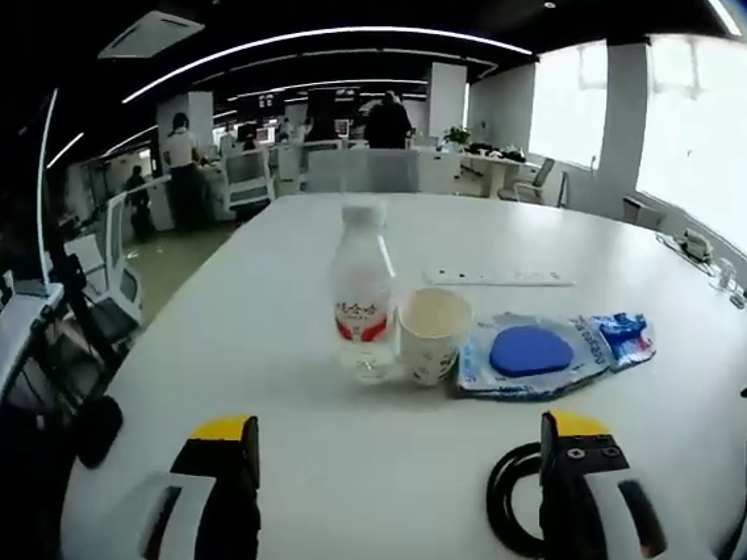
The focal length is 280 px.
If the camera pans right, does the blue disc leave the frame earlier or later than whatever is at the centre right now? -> later
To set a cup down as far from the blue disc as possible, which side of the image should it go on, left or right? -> left
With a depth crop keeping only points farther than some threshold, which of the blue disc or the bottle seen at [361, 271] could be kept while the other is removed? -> the blue disc
